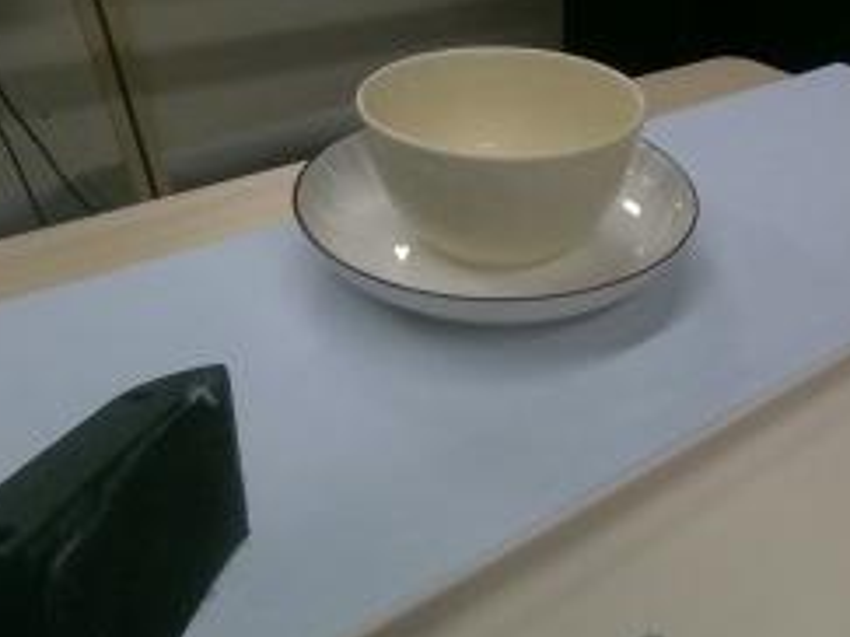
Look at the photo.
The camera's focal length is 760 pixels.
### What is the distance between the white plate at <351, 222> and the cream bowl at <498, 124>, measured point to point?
8.7 cm

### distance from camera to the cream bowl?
37.3 cm

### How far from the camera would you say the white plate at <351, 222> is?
35.5 cm

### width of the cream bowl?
10.1 cm

